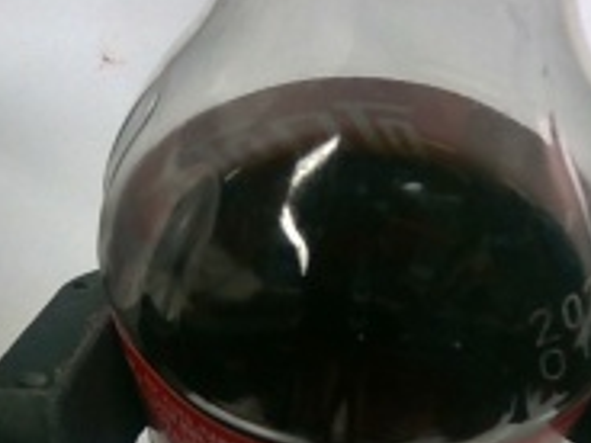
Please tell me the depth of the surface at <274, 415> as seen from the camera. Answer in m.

~0.070 m

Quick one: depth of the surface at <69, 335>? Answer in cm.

~8.1 cm

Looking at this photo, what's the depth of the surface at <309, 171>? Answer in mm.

~68 mm

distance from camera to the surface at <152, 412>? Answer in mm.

~84 mm

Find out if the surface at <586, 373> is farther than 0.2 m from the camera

no

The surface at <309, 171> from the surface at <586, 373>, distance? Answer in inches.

~1.5 in

